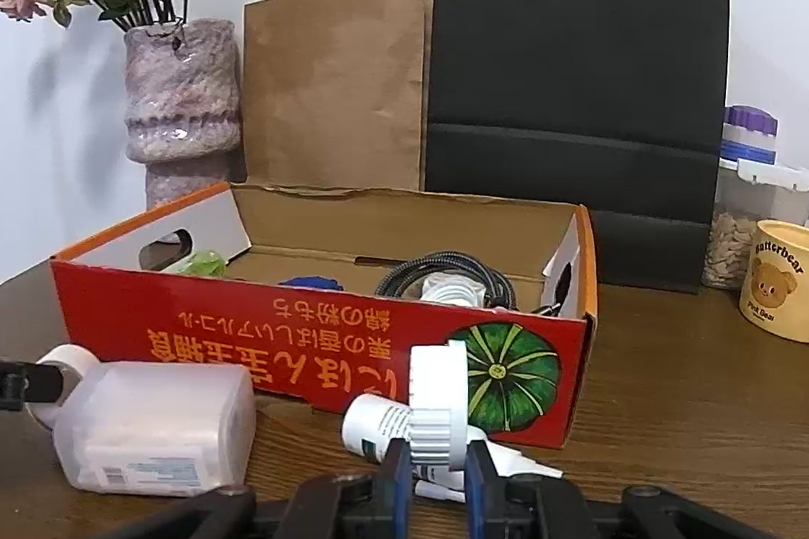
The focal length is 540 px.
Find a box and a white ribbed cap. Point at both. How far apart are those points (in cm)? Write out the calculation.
Box: pixel (316, 345), depth ≈ 25.9 cm
White ribbed cap: pixel (437, 382), depth ≈ 13.4 cm
Gap in the image plane ≈ 5.9 cm
Depth gap = 25.9 − 13.4 = 12.5 cm
Distance = √(gap in the image plane² + depth gap²) = √(5.9² + 12.5²) = 13.8 cm
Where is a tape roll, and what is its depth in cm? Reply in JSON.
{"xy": [73, 358], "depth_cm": 22.6}
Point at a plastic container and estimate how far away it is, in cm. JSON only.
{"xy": [134, 427], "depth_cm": 19.6}
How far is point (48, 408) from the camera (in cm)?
20.0
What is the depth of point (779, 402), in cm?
29.4
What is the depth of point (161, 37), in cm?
43.2
